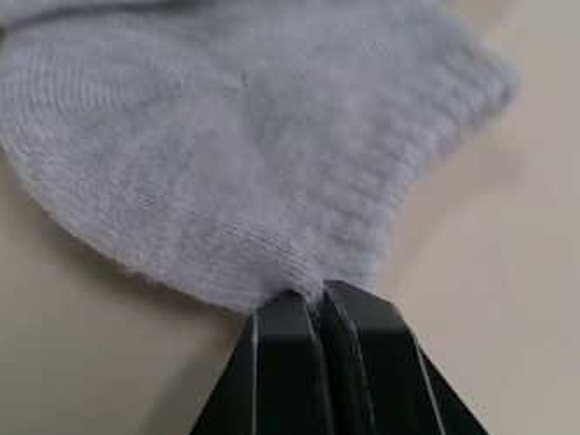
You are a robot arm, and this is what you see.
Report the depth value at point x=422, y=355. Looks like 7.3 cm.
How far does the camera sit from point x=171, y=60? The camera is 11.7 cm from point x=171, y=60.
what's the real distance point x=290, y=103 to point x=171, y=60 roughly 2.2 cm
